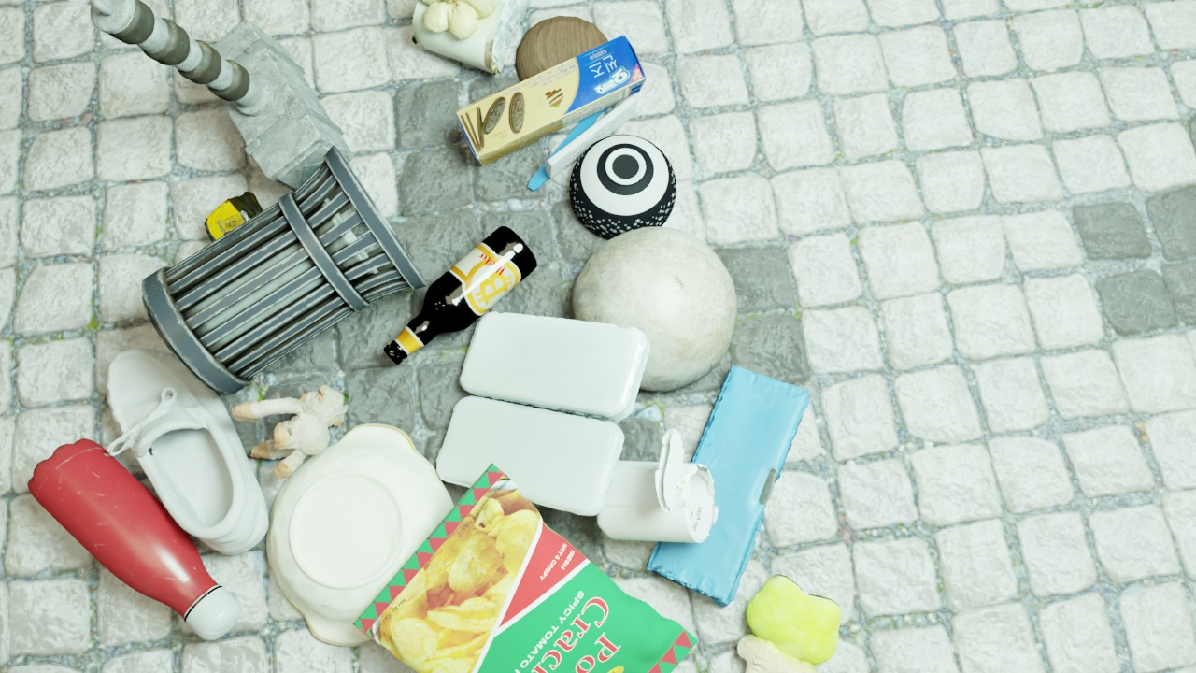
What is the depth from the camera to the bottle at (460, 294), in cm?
90.0
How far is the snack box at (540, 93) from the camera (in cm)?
94.8
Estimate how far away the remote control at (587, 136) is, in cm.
96.4
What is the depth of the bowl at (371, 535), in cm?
83.6
